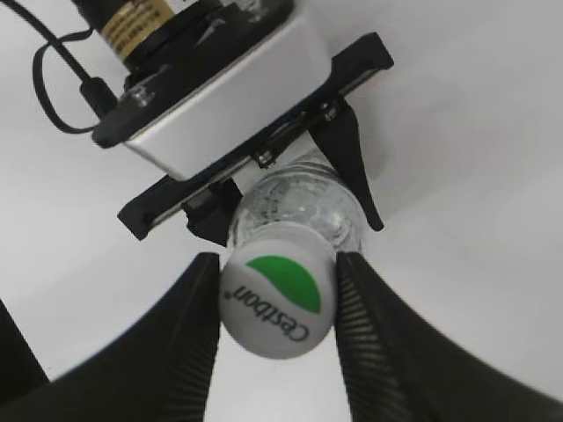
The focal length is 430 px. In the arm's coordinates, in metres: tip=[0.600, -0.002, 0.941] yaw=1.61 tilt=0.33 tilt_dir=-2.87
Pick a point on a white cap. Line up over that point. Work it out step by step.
White cap: at (277, 303)
Where the gripper would land: (279, 285)
Gap right in the picture ≈ 0.000 m
Gap up in the picture ≈ -0.002 m
Picture right, in the arm's axes = (cos(yaw), sin(yaw)) = (cos(1.61), sin(1.61)) = (-0.039, 0.999)
Picture up, in the arm's axes = (-sin(yaw), cos(yaw)) = (-0.999, -0.039)
Move = gap right · picture right + gap up · picture up = 0.000 · (-0.039, 0.999) + (-0.002) · (-0.999, -0.039) = (0.002, 0.000) m
New position = tip + move = (0.600, -0.002) + (0.002, 0.000) = (0.602, -0.002) m
Distance to move = √(0.002² + 0.000²) = 0.002 m
Lined up before the move (within 0.02 m)? 0.002 < 0.02, so yes
